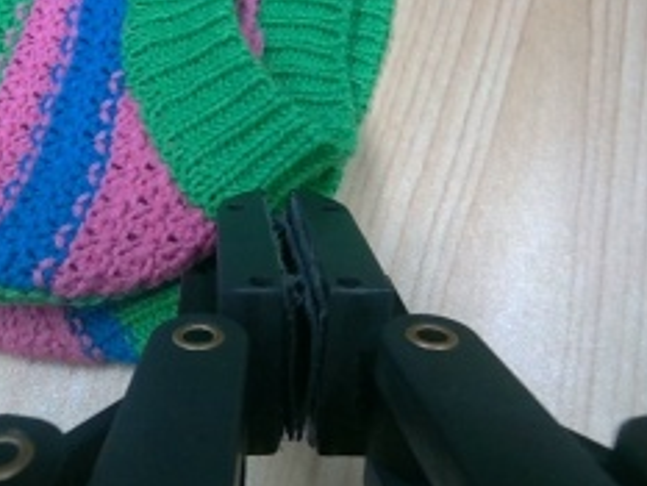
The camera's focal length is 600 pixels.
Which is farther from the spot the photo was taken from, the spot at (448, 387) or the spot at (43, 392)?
the spot at (43, 392)
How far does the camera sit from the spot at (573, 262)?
11.9cm
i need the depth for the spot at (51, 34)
10.9cm
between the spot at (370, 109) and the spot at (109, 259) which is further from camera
the spot at (370, 109)
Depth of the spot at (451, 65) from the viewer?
13.5cm
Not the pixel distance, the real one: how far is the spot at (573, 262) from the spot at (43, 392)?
9.9cm
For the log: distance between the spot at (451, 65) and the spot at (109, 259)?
8.5cm
